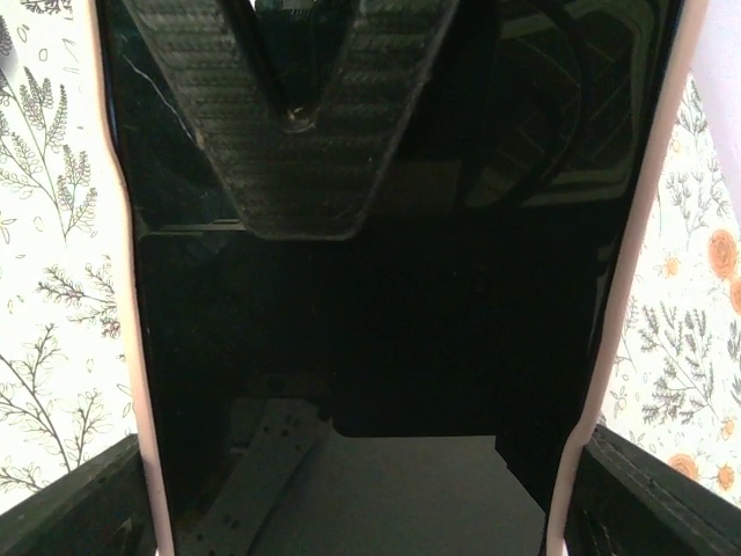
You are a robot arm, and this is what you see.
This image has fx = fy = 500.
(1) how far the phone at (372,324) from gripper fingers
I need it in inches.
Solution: Something like 1.4 in.
